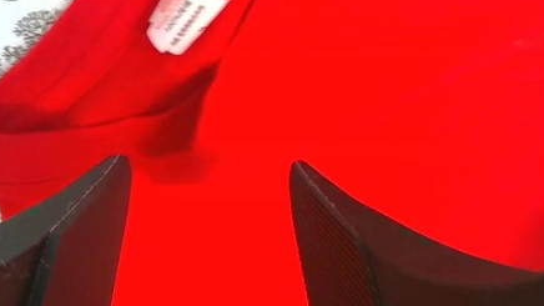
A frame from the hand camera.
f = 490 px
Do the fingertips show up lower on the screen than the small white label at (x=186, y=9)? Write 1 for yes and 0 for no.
1
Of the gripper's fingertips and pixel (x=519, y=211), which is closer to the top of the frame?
the gripper's fingertips
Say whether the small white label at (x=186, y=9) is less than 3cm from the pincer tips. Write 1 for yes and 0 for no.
0
